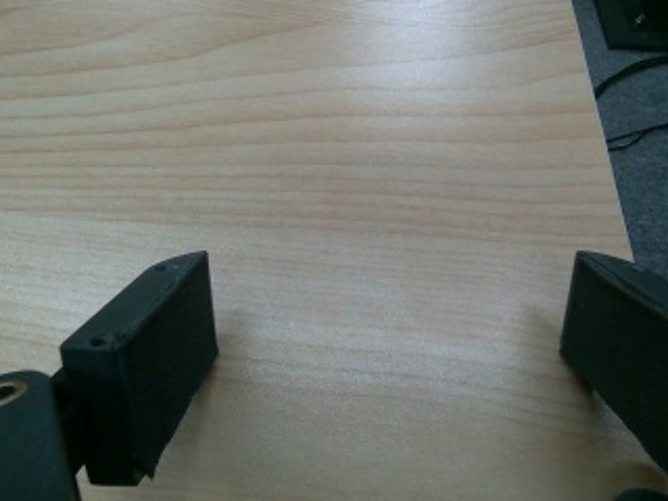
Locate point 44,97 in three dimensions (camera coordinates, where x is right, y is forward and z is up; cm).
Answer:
(-9.0, 14.4, 4.8)

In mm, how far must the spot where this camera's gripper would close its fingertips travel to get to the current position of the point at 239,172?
51

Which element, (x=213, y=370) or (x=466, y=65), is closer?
(x=213, y=370)

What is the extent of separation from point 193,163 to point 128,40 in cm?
6.2

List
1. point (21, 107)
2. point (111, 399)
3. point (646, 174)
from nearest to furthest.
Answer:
point (111, 399), point (21, 107), point (646, 174)

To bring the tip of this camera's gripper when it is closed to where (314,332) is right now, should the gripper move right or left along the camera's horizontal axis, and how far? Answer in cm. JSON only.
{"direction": "left", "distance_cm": 1.8}

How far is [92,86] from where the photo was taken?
146 millimetres

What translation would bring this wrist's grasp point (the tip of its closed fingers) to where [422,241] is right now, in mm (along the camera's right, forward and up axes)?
(9, 3, 9)

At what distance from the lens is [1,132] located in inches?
5.42

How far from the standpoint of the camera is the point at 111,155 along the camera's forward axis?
0.132 metres

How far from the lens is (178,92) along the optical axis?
14.3 centimetres

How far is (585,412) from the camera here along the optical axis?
0.093 meters

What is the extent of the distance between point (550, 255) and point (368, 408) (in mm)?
59

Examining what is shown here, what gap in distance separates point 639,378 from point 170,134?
0.128m

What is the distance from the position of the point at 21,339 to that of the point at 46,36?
0.363 ft

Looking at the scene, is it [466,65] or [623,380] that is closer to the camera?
[623,380]

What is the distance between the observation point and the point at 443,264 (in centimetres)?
11.1

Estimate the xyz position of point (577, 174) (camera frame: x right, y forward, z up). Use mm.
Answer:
(68, 123, 21)

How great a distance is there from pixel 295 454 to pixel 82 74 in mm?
135

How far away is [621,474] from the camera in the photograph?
8.8 centimetres

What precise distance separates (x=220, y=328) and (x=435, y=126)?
8.3 cm

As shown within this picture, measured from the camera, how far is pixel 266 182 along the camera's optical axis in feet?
0.411

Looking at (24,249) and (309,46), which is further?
(309,46)

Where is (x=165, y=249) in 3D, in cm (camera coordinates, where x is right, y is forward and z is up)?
(-4.2, 11.6, 0.0)

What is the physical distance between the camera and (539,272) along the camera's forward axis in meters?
0.109

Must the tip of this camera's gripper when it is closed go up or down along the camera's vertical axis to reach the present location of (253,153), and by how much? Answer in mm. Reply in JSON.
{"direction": "up", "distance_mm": 34}

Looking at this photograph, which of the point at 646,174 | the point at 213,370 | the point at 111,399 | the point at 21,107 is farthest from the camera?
the point at 646,174
